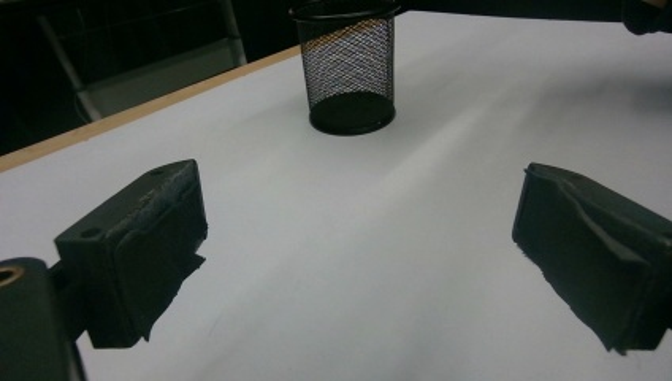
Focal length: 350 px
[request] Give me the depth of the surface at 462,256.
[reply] 0.192m
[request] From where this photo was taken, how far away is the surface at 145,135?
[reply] 0.349m
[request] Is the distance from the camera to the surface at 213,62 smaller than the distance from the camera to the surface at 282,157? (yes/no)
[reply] No
